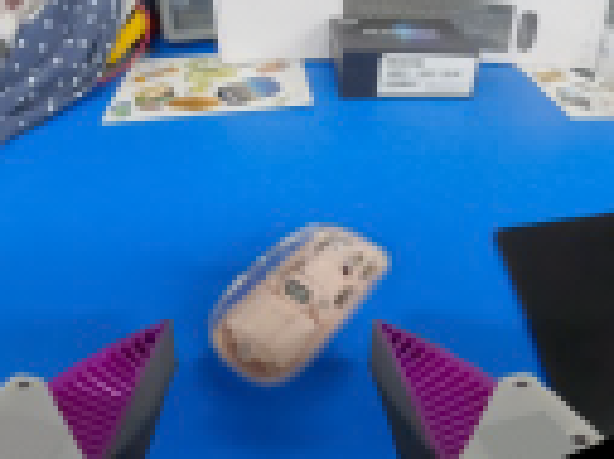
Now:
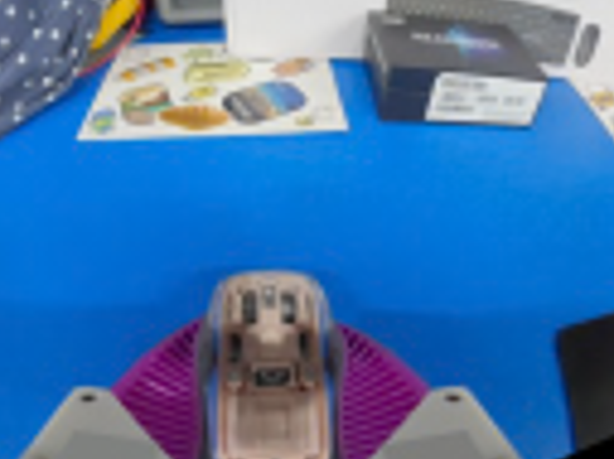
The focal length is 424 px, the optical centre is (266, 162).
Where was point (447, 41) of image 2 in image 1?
[391, 33]
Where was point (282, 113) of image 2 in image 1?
[262, 97]
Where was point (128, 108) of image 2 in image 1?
[140, 101]
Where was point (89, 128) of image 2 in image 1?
[111, 113]
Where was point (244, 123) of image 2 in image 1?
[232, 105]
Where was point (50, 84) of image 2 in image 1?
[78, 84]
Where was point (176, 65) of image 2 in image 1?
[179, 70]
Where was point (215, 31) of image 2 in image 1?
[208, 46]
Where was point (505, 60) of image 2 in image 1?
[439, 42]
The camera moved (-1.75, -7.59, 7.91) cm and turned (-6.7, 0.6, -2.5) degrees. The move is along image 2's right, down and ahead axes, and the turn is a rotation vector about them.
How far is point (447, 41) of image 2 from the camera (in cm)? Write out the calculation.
Same point in image 1: (391, 33)
Lens distortion: too large to triangulate
Depth ≈ 31.9 cm
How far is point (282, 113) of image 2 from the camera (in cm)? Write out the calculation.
Same point in image 1: (262, 97)
Lens distortion: small
Corrected for the turn = (262, 97) rotated by (6.7, -0.6, 2.5) degrees = (261, 45)
Shift in y = 45 - 113 = -68 px
Pixels from centre = 45 - 162 = -117 px
Depth = (focal length × move down - pixels from centre × move ahead) / shift = (424 × (-7.59) - (-117) × 7.91) / (-68) = (-3218.16 - (-925.47)) / (-68) = -2292.69 / (-68) = 33.7 cm
